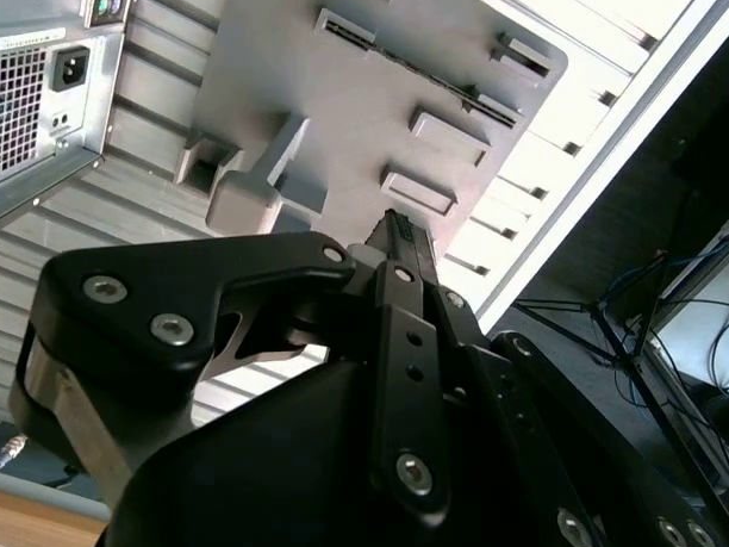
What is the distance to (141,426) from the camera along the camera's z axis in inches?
2.81

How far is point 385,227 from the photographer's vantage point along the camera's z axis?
0.514 feet

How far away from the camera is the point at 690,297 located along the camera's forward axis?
1222mm

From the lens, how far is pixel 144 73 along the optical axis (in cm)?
32.9

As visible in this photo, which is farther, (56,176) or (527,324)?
(527,324)

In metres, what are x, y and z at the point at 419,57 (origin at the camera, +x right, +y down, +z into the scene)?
(0.037, -0.143, 0.310)

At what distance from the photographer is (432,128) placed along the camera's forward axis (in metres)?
0.324

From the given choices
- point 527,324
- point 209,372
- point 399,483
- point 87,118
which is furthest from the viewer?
point 527,324

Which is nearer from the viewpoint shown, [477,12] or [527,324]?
[477,12]

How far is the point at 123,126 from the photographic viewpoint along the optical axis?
35.0 centimetres

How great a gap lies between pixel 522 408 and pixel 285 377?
0.417 m

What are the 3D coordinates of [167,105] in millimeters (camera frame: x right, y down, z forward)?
(-143, -122, 341)

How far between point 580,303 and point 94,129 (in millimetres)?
1283

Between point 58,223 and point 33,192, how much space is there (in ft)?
0.401

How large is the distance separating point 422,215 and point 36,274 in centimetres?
35.1

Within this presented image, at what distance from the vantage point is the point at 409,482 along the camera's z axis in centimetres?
6.4

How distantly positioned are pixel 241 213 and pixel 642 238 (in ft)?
4.404

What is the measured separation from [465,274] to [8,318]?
436 mm

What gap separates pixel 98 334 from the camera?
70 millimetres

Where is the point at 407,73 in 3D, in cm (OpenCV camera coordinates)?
(2.9, -13.5, 31.6)

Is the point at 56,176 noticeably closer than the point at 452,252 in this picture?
Yes

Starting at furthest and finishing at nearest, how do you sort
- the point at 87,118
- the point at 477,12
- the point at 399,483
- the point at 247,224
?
1. the point at 87,118
2. the point at 477,12
3. the point at 247,224
4. the point at 399,483

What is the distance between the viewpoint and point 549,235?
383mm
